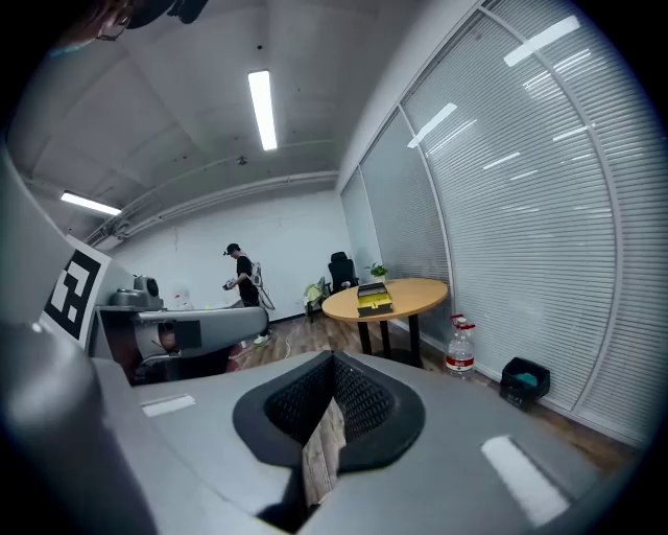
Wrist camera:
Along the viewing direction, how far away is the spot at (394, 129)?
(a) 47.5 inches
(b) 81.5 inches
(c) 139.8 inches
a
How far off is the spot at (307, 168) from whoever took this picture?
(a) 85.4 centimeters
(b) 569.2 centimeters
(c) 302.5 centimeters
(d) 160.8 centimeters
c
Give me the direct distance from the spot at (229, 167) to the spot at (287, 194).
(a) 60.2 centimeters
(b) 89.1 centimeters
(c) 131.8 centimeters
c
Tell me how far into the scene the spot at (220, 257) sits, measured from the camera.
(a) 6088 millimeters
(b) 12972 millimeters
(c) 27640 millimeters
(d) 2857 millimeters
d
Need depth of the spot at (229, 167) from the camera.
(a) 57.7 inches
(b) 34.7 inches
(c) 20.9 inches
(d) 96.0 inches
d
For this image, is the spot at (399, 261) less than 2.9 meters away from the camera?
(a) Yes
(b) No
a
